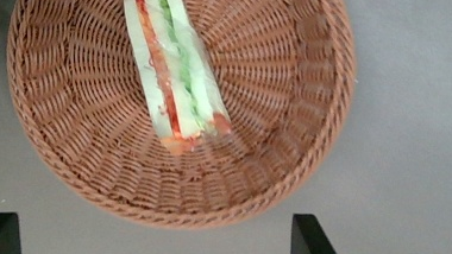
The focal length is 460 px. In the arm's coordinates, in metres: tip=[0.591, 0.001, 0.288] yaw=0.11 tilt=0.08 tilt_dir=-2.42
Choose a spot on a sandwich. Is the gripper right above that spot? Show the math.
Sandwich: pixel (171, 67)
Where the gripper would land: (191, 95)
Offset right in the picture ≈ -0.015 m
Offset up in the picture ≈ 0.016 m
Picture right, in the arm's axes = (cos(yaw), sin(yaw)) = (cos(0.11), sin(0.11)) = (0.994, 0.110)
Picture up, in the arm's axes = (-sin(yaw), cos(yaw)) = (-0.110, 0.994)
Move = offset right × picture right + offset up × picture up = -0.015 × (0.994, 0.110) + 0.016 × (-0.110, 0.994) = (-0.017, 0.014) m
New position = tip + move = (0.591, 0.001) + (-0.017, 0.014) = (0.574, 0.015) m
Distance to move = √((-0.017)² + 0.014²) = 0.022 m
Lined up (within 0.02 m)? 0.022 ≥ 0.02, so no
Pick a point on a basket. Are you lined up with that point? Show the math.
Basket: pixel (79, 137)
Where the gripper would land: (191, 95)
Offset right in the picture ≈ -0.113 m
Offset up in the picture ≈ -0.067 m
Picture right, in the arm's axes = (cos(yaw), sin(yaw)) = (cos(0.11), sin(0.11)) = (0.994, 0.110)
Picture up, in the arm's axes = (-sin(yaw), cos(yaw)) = (-0.110, 0.994)
Move = offset right × picture right + offset up × picture up = -0.113 × (0.994, 0.110) + (-0.067) × (-0.110, 0.994) = (-0.105, -0.079) m
New position = tip + move = (0.591, 0.001) + (-0.105, -0.079) = (0.486, -0.078) m
Distance to move = √((-0.105)² + (-0.079)²) = 0.131 m
Lined up (within 0.02 m)? 0.131 ≥ 0.02, so no
